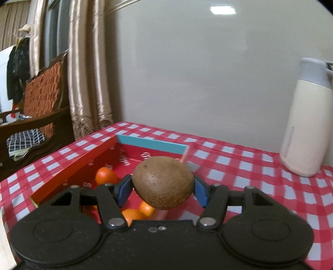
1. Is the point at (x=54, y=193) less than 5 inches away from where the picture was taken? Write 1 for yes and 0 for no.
0
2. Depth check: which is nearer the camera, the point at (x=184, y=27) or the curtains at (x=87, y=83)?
The nearer to the camera, of the point at (x=184, y=27) and the curtains at (x=87, y=83), is the point at (x=184, y=27).
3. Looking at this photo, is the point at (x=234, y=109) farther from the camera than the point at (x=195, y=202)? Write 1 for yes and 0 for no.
1
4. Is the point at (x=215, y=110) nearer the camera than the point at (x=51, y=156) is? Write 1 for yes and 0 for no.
0
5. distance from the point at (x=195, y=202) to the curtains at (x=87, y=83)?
The direct distance between the point at (x=195, y=202) and the curtains at (x=87, y=83) works out to 24 inches.
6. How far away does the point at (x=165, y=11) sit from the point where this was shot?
The scene depth at the point at (x=165, y=11) is 16 inches.
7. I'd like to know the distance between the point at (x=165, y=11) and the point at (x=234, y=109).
The point at (x=165, y=11) and the point at (x=234, y=109) are 16 inches apart.
